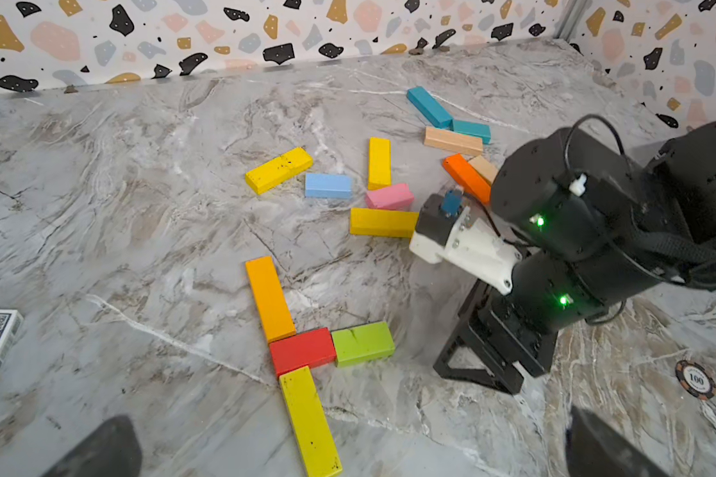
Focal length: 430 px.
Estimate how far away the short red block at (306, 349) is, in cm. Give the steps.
True size ≈ 6.0 cm
Edge pixels: (272, 359), (333, 343)
Size in the image = √((333 − 272)² + (359 − 343)²) = 63 px
Depth = focal length × true size ÷ size in the image = 430 × 6.0 ÷ 63 = 41.0 cm
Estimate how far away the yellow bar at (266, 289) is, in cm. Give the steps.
True size ≈ 8.6 cm
Edge pixels: (257, 258), (282, 337)
Size in the image = √((282 − 257)² + (337 − 258)²) = 83 px
Depth = focal length × true size ÷ size in the image = 430 × 8.6 ÷ 83 = 44.6 cm
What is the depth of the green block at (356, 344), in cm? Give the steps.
True size ≈ 5.8 cm
Edge pixels: (335, 349), (391, 338)
Size in the image = √((391 − 335)² + (349 − 338)²) = 57 px
Depth = focal length × true size ÷ size in the image = 430 × 5.8 ÷ 57 = 43.8 cm
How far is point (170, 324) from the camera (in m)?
0.43
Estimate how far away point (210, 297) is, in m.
0.46
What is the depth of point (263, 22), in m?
0.71
